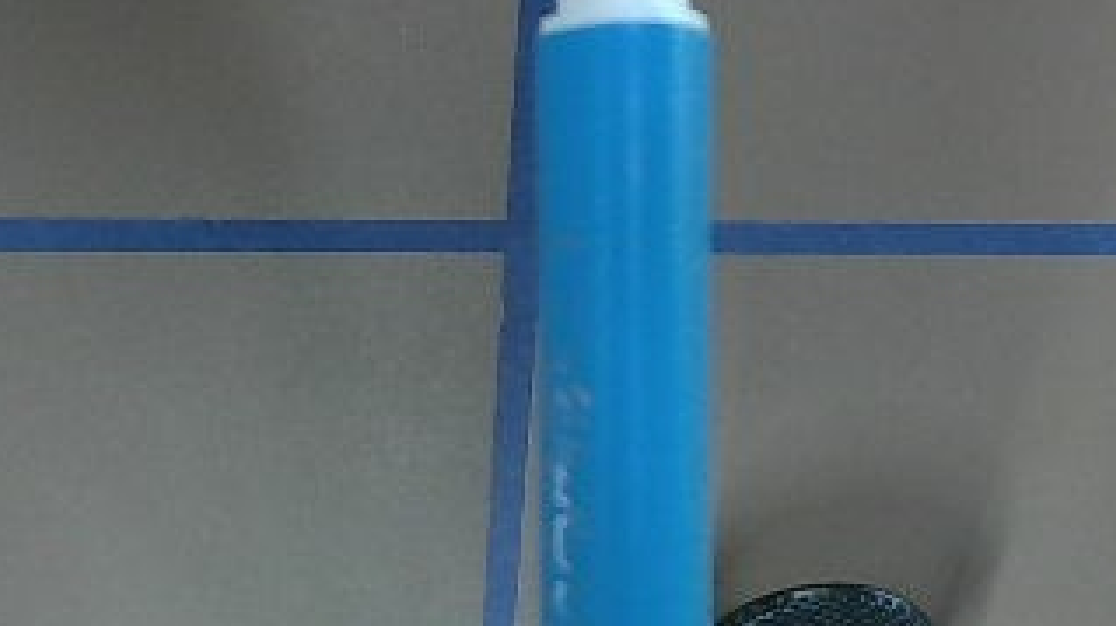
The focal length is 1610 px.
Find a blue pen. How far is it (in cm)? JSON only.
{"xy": [627, 40], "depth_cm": 11.5}
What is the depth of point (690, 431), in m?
0.119
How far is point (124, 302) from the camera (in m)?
0.420
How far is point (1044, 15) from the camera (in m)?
0.380
